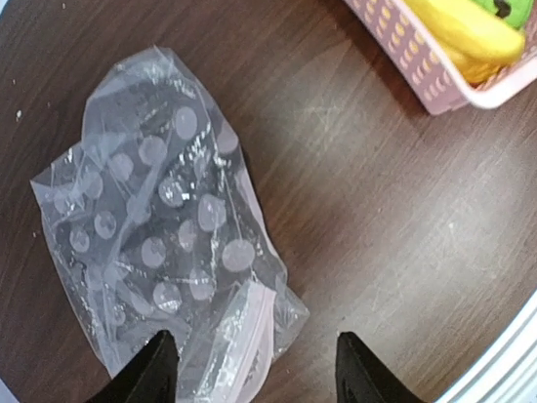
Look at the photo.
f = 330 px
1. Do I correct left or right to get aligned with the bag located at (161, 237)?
Left.
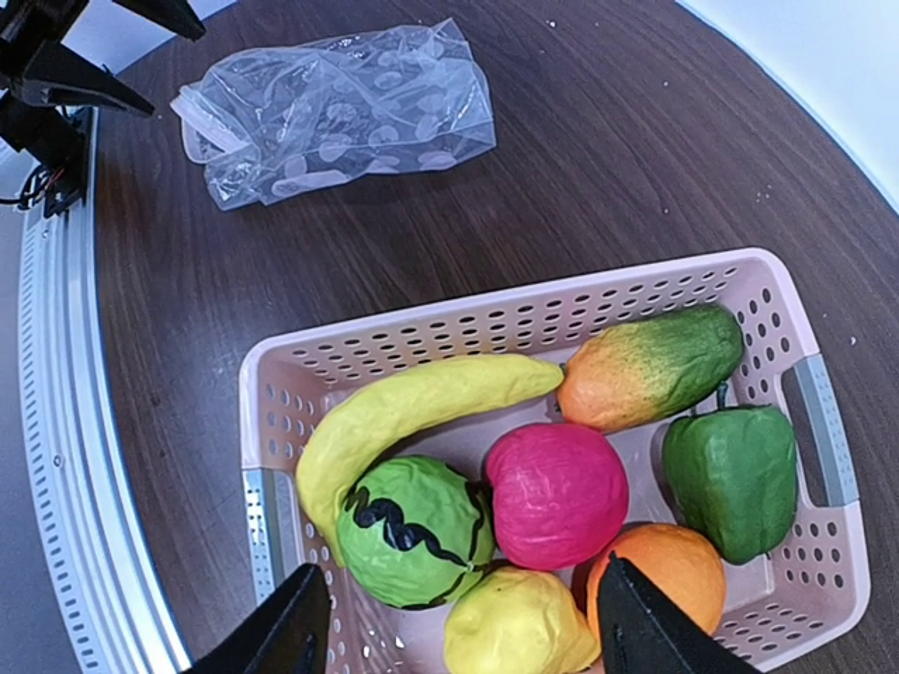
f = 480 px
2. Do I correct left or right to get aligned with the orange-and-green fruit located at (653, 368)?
Right.
